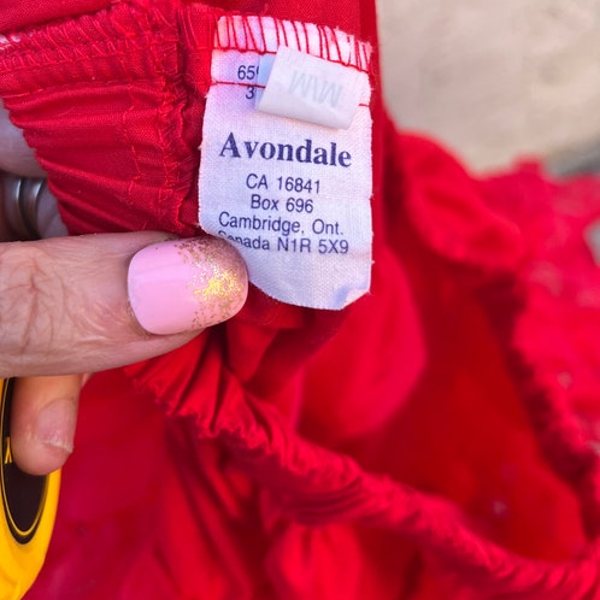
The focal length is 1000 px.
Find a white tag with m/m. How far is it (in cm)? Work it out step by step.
Position in the image: (290, 157)
Edges: (271, 19), (310, 306)
Apparent size = sqrt((310 - 271)**2 + (306 - 19)**2) = 290 px
Physical size ~ 3.6 cm
Distance = focal length * physical size / apparent size = 1000 * 3.6 / 290 = 12.4 cm
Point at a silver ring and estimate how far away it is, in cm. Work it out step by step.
Position in the image: (24, 205)
Edges: (23, 176), (25, 239)
Apparent size = sqrt((25 - 23)**2 + (239 - 176)**2) = 63 px
Physical size ~ 1.1 cm
Distance = focal length * physical size / apparent size = 1000 * 1.1 / 63 = 17.5 cm
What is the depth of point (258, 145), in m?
0.123
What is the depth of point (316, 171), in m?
0.124
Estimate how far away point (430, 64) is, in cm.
23.7
